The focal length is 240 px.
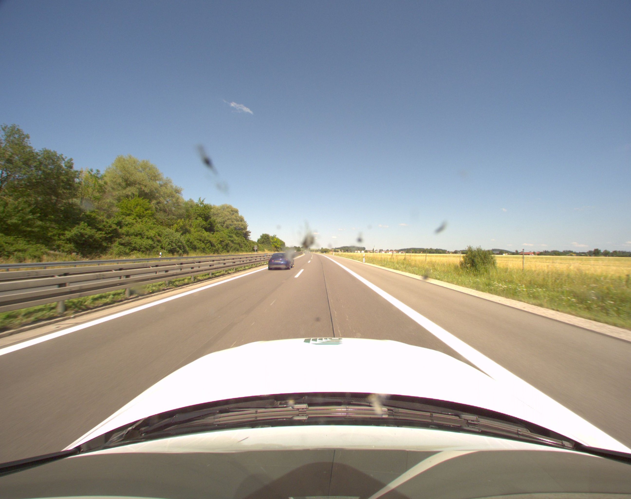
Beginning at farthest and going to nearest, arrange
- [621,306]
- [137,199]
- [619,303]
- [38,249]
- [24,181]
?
[137,199], [24,181], [38,249], [619,303], [621,306]

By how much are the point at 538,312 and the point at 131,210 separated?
49.8 m

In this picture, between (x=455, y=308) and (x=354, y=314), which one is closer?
(x=354, y=314)

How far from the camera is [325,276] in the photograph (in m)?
14.0

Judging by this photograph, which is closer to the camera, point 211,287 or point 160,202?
point 211,287

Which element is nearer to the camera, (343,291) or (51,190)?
(343,291)

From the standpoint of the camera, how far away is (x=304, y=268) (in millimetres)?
21268

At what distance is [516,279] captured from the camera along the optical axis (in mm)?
10130

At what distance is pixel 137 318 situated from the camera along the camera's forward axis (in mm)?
5522

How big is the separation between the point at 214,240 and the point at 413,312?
195ft

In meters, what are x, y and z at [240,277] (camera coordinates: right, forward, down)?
(-4.70, 14.02, 1.75)

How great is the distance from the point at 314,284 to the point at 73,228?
2902 cm

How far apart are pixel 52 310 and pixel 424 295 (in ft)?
33.3

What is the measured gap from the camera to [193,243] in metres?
46.0

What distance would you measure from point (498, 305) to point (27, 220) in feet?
110

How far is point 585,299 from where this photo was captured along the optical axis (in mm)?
6993

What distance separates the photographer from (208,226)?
193 ft

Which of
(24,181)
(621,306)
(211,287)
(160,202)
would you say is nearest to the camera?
(621,306)

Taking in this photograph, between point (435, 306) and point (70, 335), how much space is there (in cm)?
799

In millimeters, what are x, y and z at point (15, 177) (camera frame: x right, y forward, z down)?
(-25675, 19899, -5850)

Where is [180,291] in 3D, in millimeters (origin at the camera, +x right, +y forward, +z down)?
(-5669, 9641, 1733)

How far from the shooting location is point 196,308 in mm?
6533

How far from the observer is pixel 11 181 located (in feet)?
71.2
